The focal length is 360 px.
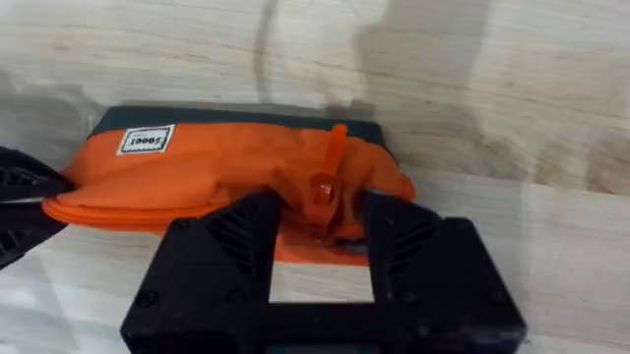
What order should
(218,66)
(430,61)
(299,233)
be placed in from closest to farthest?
(299,233) < (430,61) < (218,66)

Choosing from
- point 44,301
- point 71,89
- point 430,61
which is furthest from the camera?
point 44,301

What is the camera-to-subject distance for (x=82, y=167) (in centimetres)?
23.7

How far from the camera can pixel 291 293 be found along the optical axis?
1.071ft

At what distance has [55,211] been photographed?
206mm

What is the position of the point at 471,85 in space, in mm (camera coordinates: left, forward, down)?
(-97, 231, -56)

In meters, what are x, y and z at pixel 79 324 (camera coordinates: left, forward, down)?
(0.261, 0.392, 0.166)

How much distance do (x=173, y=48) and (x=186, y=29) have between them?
0.057ft

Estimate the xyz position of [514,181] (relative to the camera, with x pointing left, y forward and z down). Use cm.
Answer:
(-13.7, 25.2, 0.7)

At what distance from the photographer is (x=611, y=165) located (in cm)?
23.8

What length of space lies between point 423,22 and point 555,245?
0.190m

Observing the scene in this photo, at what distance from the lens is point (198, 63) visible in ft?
0.829

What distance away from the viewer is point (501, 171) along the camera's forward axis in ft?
0.822

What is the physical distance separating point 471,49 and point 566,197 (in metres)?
0.125

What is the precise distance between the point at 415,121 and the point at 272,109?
3.98 inches

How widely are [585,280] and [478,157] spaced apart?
0.134 m

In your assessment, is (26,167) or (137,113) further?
(137,113)

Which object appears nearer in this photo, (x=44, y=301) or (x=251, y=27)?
(x=251, y=27)

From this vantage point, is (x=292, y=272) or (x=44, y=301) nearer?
(x=292, y=272)

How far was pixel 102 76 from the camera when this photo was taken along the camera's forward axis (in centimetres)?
26.8

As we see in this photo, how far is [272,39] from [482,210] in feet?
0.633

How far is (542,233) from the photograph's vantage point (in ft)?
0.869

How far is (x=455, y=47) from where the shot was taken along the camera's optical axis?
223mm
